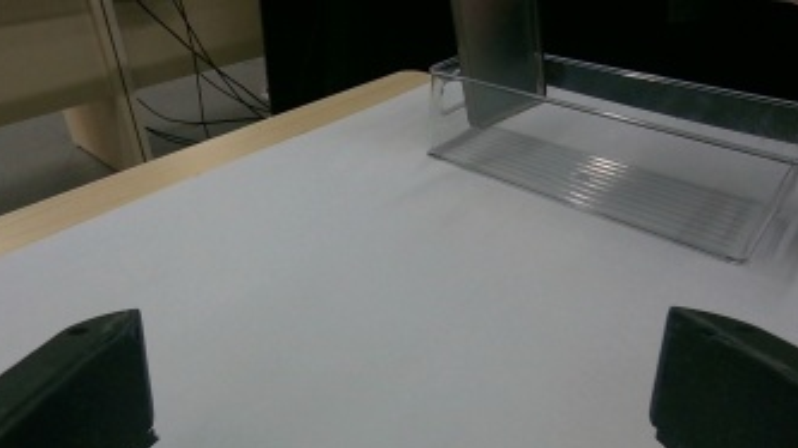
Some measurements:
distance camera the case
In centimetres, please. 43.0 centimetres.
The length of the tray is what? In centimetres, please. 25.2 centimetres.
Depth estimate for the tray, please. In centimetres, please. 39.4 centimetres.
